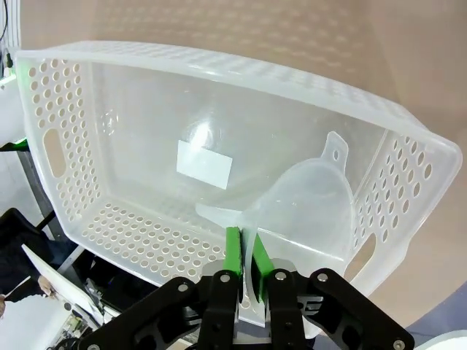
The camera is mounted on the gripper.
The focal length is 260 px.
**How long would the white label be if I held it up to a ruler? Report lengths in millimeters. Digits only.**
51

**Checking: how far is the white label located at (205,162) from the white perforated basket located at (59,131)? Report lengths in millimeters. Digits only.**
137

**From the camera, how far is the white label? Report lengths in millimeters. Digits only.**
232

